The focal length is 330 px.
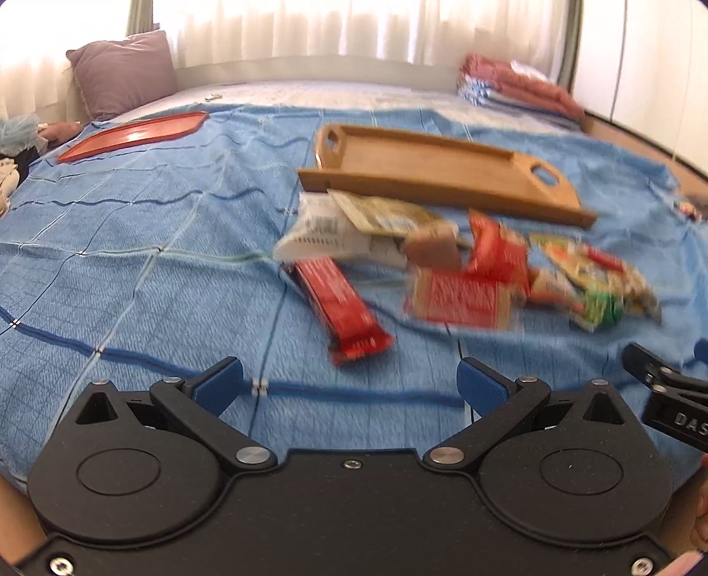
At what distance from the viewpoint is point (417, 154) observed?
1.569ft

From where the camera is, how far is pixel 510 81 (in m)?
1.13

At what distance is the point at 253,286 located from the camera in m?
0.21

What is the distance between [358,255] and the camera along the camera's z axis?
0.23m

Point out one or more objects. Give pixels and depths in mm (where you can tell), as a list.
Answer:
- red cracker pack (460, 299): 201 mm
- empty wooden tray (442, 177)
- long red bar (340, 305): 187 mm
- purple pillow (119, 71): 912 mm
- white packet (322, 231): 235 mm
- flat red tray (132, 134): 598 mm

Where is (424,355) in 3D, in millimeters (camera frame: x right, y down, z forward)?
(40, 43, 179)

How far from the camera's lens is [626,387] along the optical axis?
0.525ft

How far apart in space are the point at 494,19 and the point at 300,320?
1941mm

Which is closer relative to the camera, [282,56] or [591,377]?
[591,377]

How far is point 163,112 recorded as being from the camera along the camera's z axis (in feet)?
2.38

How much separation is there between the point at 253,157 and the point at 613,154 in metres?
1.05

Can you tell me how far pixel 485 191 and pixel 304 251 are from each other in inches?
8.73

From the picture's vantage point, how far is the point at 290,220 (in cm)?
29.2

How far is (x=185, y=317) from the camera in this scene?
0.18 m

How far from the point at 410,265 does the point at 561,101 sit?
5.056 feet

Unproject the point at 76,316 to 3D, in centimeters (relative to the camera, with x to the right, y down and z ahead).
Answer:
(-19.6, 2.6, 17.3)

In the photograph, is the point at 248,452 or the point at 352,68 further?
the point at 352,68

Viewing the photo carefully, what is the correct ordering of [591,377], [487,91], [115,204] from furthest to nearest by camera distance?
[487,91], [115,204], [591,377]
